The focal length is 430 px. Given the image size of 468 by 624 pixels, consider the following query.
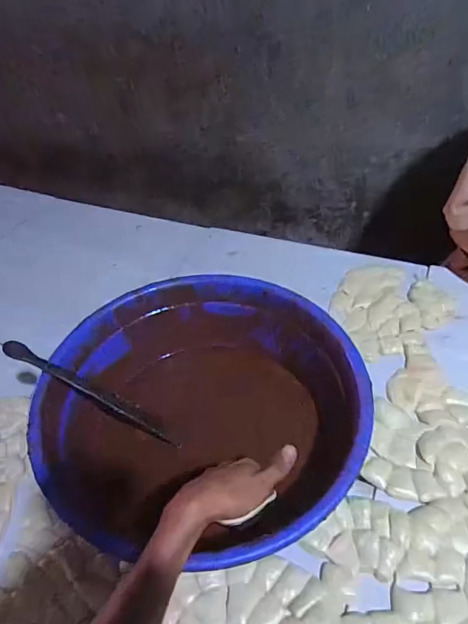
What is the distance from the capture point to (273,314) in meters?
0.683

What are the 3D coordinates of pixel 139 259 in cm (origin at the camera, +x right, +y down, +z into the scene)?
(-23.6, -12.6, 106.5)

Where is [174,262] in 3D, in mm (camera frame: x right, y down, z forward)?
(-143, -115, 1021)

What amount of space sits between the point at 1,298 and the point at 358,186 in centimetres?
98.5

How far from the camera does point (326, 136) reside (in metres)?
1.193

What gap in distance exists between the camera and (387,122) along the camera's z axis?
3.676 ft

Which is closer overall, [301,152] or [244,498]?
[244,498]

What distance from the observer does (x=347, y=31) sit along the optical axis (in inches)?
40.44

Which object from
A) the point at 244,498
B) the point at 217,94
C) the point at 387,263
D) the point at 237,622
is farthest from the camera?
the point at 217,94

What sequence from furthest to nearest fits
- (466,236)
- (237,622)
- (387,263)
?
(387,263), (466,236), (237,622)

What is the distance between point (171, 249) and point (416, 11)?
71.4 centimetres

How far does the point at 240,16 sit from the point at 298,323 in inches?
32.76

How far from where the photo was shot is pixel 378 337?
0.774 metres

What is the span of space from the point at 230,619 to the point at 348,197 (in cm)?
109.6

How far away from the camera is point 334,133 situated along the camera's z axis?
46.52 inches

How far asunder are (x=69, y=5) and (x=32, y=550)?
4.183 feet

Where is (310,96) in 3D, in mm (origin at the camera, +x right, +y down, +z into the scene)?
(192, -541, 1149)

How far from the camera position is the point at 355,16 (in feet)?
3.286

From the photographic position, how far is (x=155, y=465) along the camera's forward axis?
1.944 ft

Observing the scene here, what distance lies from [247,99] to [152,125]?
326 millimetres

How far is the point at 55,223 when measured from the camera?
113.7cm

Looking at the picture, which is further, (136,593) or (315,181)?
(315,181)

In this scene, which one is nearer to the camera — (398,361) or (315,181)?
(398,361)
